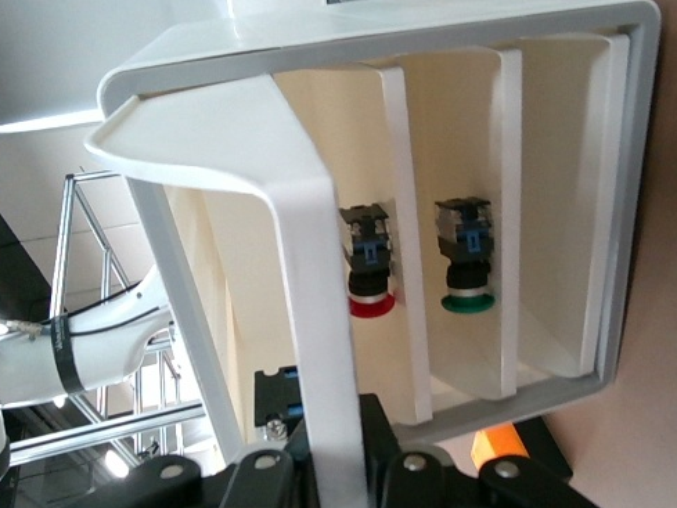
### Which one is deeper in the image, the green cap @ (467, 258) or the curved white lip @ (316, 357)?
the green cap

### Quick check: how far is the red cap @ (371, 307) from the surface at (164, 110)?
roughly 23.0 cm

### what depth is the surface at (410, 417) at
roughly 38.7 cm

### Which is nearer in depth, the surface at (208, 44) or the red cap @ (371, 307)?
the surface at (208, 44)

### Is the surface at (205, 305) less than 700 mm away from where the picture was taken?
yep

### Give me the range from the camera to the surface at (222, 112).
roughly 17.8 cm

